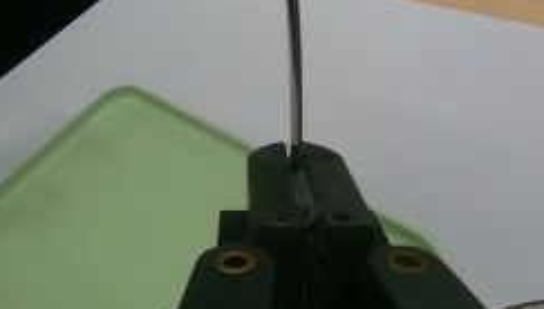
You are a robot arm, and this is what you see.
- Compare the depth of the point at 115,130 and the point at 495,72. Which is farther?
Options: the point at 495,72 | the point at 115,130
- the point at 115,130
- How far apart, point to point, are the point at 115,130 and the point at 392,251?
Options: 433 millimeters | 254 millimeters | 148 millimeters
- 433 millimeters
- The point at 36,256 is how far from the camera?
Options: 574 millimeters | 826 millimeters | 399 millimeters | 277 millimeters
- 399 millimeters
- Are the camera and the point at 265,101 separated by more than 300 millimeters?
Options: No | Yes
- Yes
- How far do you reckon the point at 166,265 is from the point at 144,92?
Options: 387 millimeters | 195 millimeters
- 195 millimeters
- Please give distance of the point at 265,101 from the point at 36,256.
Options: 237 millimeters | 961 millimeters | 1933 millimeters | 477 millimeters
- 237 millimeters
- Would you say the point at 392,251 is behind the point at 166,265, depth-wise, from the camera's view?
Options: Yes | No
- No
